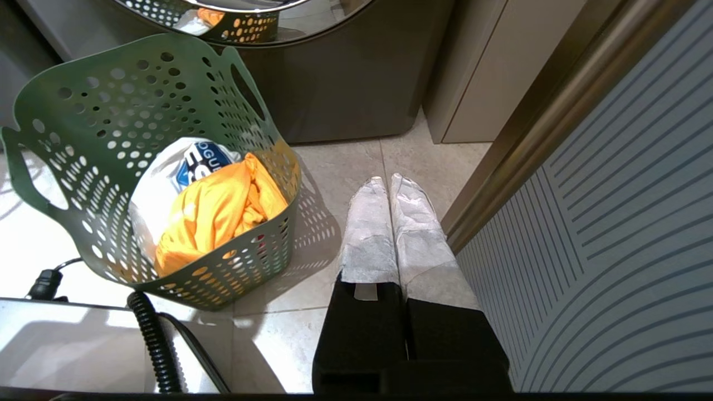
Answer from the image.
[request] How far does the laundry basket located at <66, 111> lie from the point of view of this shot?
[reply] About 55.5 centimeters.
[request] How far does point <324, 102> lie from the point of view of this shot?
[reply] About 75.1 centimeters.
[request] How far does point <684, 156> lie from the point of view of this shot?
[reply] About 23.5 centimeters.
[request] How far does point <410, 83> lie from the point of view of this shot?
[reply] About 75.1 centimeters.
